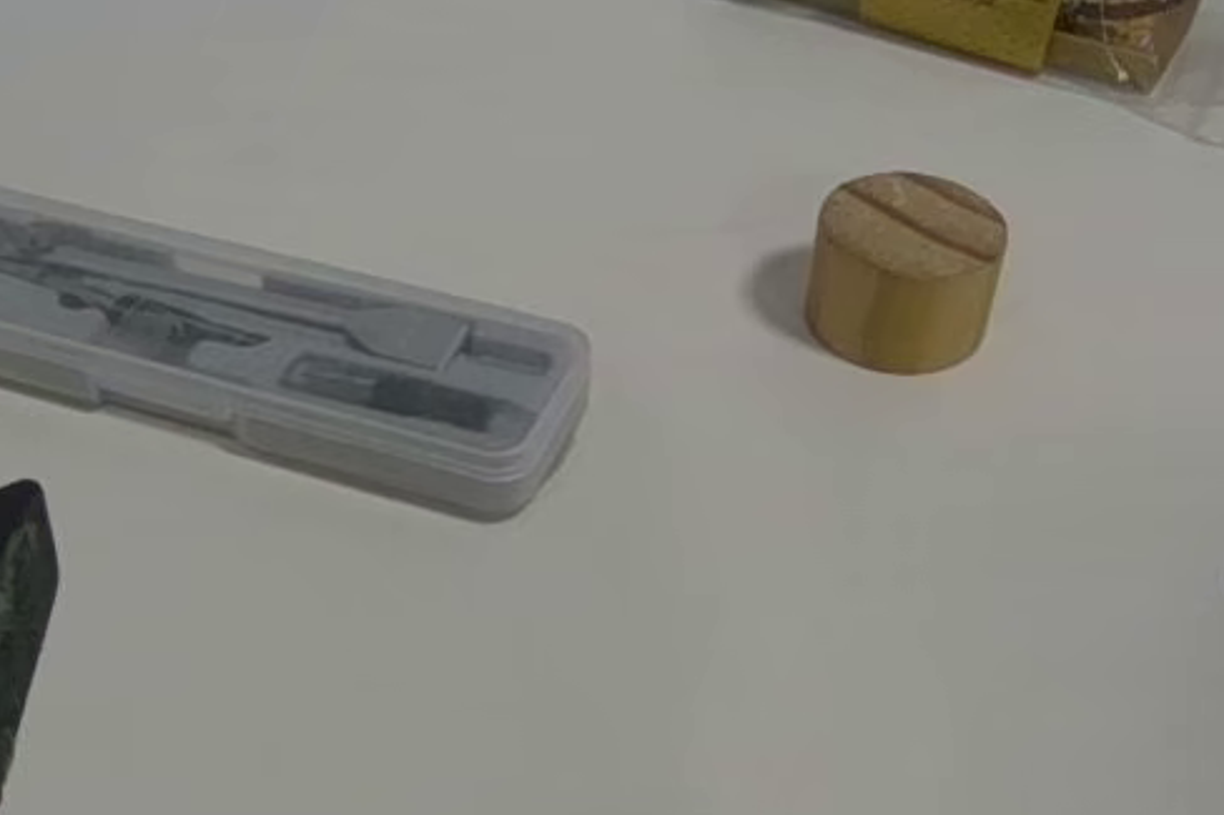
teleop here, will the small round tan wooden block fit between the pads at 2 cm open? Format: JSON
Answer: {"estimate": false}
I want to know how far the small round tan wooden block is from the camera. Give it in centimetres. Format: JSON
Answer: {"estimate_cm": 27.1}
